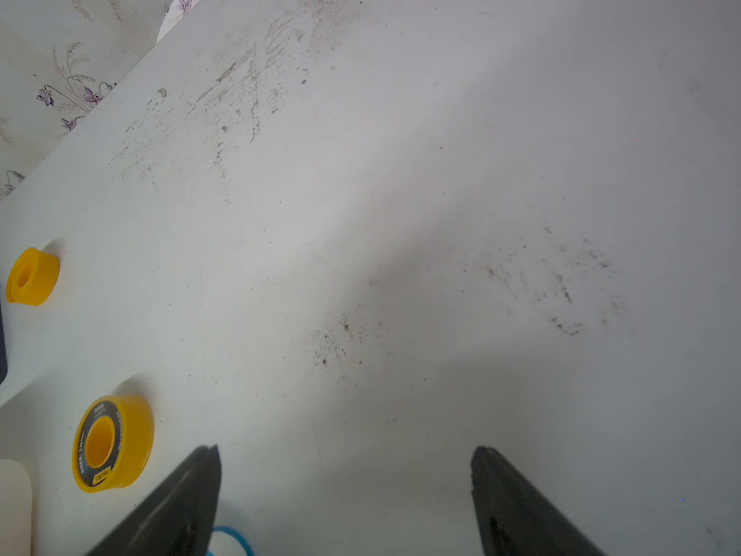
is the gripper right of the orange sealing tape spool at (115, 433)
Yes.
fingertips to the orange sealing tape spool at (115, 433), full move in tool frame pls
Left 5.7 in; down 3.4 in; forward 3.2 in.
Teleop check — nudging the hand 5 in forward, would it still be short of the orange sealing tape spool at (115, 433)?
No.
